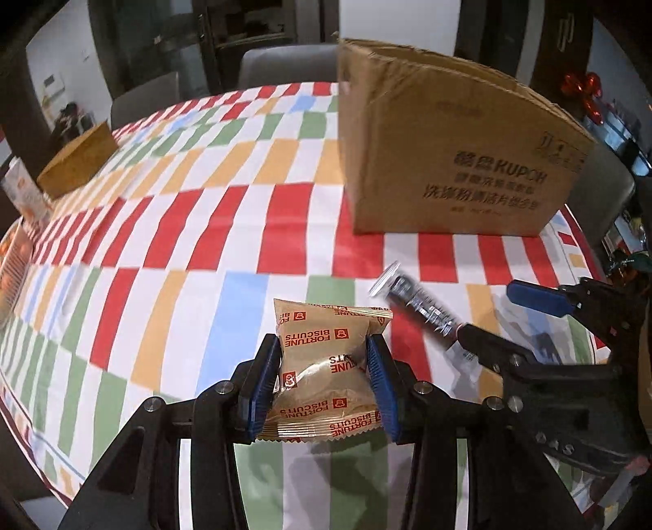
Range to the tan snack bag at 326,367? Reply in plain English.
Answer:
Around 9.6 centimetres.
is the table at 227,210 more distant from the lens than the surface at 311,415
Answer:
Yes.
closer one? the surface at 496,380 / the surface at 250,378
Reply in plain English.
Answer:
Should be the surface at 250,378.
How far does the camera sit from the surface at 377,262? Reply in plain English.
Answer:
Around 20.4 centimetres.
